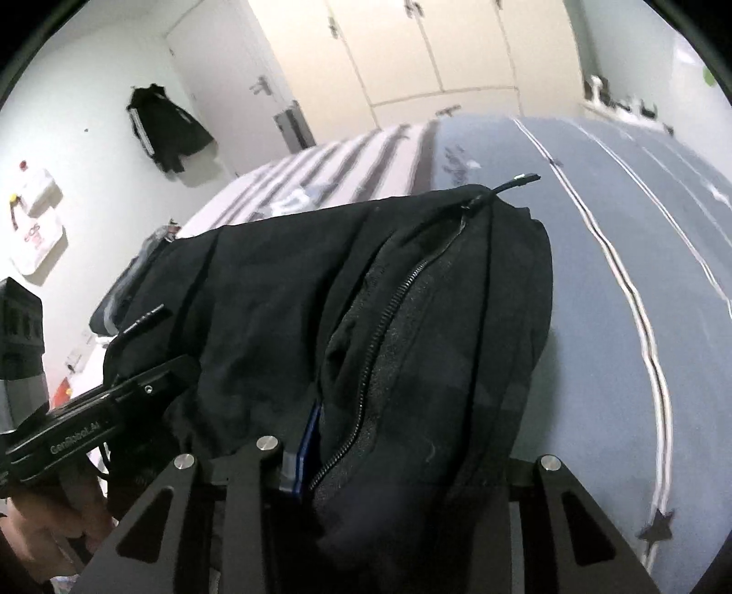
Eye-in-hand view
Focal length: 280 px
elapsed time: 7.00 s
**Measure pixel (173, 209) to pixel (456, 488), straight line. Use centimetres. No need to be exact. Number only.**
256

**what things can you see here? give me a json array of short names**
["black garment", "gripper", "bed", "striped bedding", "jacket on the wall", "door", "cabinets", "hand"]

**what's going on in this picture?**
a black piece of clothing with a zipper is being held up by grippers over a bed with blue-grey and striped bedding in a bedroom.

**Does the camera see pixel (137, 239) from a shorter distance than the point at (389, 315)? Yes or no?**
no

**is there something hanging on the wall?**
yes, a dark jacket is hanging on the wall.

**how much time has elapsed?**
7.00 seconds

